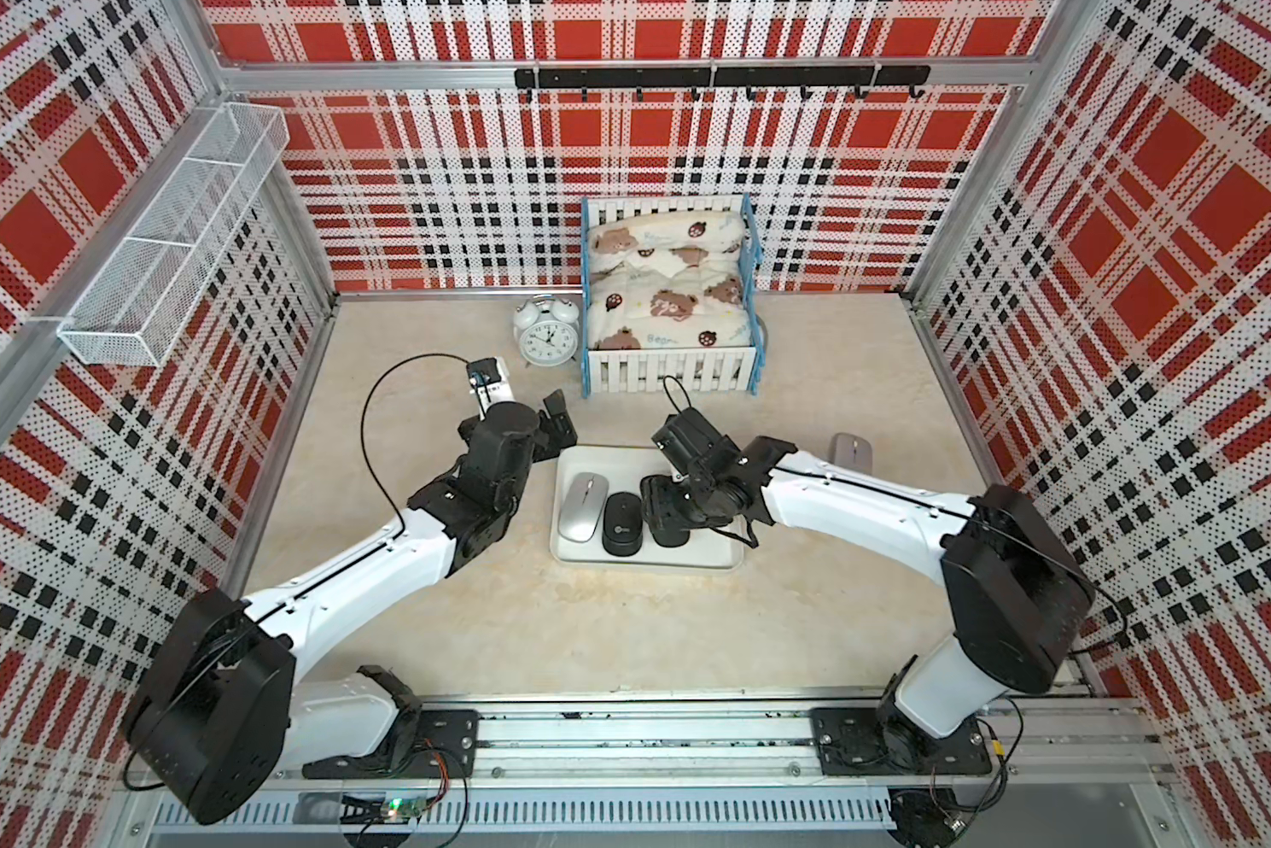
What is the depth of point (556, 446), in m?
0.759
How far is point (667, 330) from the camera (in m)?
1.067
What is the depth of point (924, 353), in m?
1.145
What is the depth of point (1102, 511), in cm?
83.0
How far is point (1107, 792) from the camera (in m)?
0.744
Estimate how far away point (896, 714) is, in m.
0.650
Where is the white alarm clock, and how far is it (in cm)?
(548, 330), 106.3 cm
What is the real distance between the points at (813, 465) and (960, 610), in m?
0.169
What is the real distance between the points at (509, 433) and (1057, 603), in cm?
46.9
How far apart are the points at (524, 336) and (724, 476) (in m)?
0.514
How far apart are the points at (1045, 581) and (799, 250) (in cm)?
83.2
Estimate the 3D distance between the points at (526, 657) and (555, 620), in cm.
5.8
